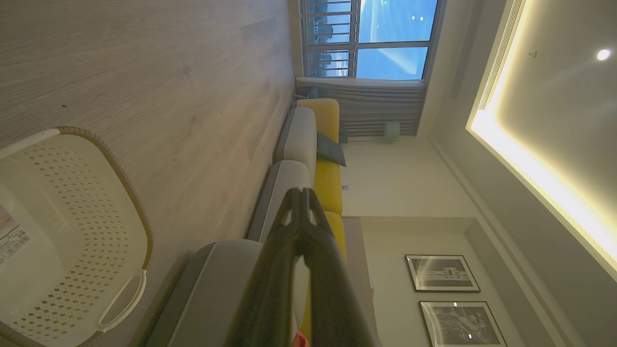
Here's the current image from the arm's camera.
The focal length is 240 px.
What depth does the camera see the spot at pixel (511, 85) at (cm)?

Around 292.9 centimetres.

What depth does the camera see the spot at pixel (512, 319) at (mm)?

It's 2166 millimetres away.

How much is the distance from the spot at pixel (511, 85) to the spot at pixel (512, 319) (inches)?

Roughly 107.8 inches in a straight line.

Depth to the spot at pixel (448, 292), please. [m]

Approximately 2.389 metres.

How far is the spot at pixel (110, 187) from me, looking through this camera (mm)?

Maybe 414 millimetres.

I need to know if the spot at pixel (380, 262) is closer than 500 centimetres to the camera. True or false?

True

